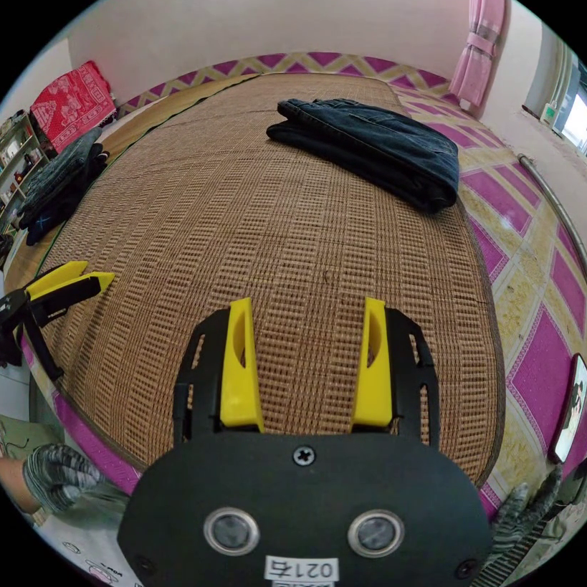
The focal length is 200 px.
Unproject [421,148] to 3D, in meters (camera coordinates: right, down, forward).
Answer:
(0.191, -0.226, 0.225)

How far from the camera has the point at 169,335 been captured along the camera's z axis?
0.597ft

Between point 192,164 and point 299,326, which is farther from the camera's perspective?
point 192,164

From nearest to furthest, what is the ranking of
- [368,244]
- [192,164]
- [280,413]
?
[280,413] < [368,244] < [192,164]

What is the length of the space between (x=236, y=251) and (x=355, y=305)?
0.460ft

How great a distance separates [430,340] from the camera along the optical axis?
160 mm

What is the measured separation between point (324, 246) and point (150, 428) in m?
0.261

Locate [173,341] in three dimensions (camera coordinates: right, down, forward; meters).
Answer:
(-0.120, 0.046, 0.178)

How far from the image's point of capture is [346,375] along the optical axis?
16.0cm

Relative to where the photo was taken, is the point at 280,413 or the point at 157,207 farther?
the point at 157,207

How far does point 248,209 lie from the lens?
24.7 centimetres

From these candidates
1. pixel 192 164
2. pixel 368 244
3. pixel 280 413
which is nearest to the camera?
pixel 280 413

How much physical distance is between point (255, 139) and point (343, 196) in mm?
255

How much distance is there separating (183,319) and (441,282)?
27.9cm

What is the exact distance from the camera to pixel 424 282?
189 millimetres

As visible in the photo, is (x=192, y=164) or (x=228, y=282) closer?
(x=228, y=282)

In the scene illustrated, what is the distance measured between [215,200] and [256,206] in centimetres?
6.7

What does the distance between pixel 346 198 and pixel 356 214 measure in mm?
34

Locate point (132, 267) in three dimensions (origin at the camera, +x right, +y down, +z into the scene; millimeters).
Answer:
(-220, -36, 225)

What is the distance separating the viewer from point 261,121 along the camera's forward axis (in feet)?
1.319

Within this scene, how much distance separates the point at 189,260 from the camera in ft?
0.722

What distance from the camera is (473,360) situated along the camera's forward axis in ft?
0.479

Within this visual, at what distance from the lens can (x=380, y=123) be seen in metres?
0.285
